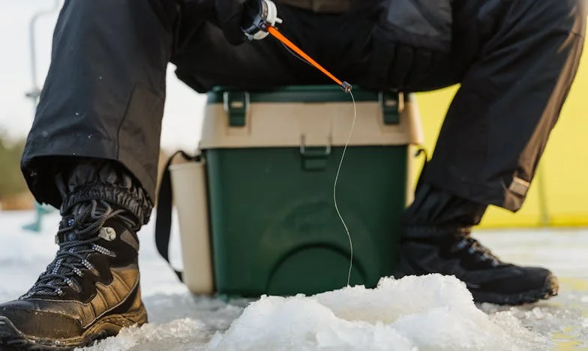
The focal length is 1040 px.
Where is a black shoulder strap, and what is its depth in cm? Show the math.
Pixel: (167, 212)
Edges: (173, 154), (178, 278)
Span in pixels = √((178 − 173)² + (278 − 154)²) = 124 px
Actual span ≈ 22.1 cm
Distance = focal length × actual span ÷ span in pixels = 1040 × 22.1 ÷ 124 = 185.4 cm
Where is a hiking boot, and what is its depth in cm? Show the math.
Pixel: (473, 268)
Edges: (401, 242), (556, 295)
Span in pixels = √((556 − 401)² + (295 − 242)²) = 164 px
Actual span ≈ 26.8 cm
Distance = focal length × actual span ÷ span in pixels = 1040 × 26.8 ÷ 164 = 170.0 cm
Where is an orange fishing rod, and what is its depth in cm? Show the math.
Pixel: (306, 57)
Edges: (266, 25), (350, 91)
Span in pixels = √((350 − 266)² + (91 − 25)²) = 107 px
Actual span ≈ 15.3 cm
Distance = focal length × actual span ÷ span in pixels = 1040 × 15.3 ÷ 107 = 148.7 cm
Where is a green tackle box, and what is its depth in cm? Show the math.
Pixel: (299, 187)
Edges: (214, 277), (412, 95)
Span in pixels = √((412 − 214)² + (277 − 95)²) = 269 px
Actual span ≈ 46.8 cm
Distance = focal length × actual span ÷ span in pixels = 1040 × 46.8 ÷ 269 = 180.9 cm
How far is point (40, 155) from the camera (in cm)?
143.1
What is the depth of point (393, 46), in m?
1.673
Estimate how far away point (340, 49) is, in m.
1.774
